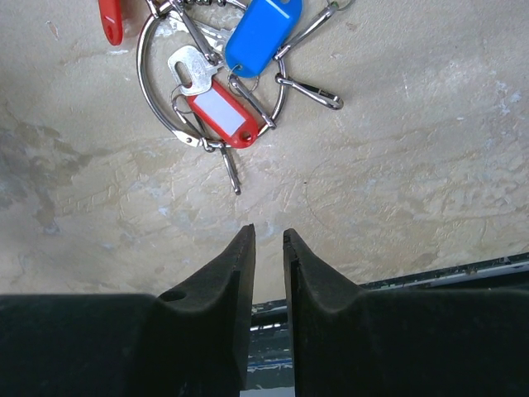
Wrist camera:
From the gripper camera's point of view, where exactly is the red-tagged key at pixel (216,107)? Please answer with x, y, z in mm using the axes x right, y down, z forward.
[-31, -55, 186]
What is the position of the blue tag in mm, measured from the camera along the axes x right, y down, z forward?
[0, -86, 153]
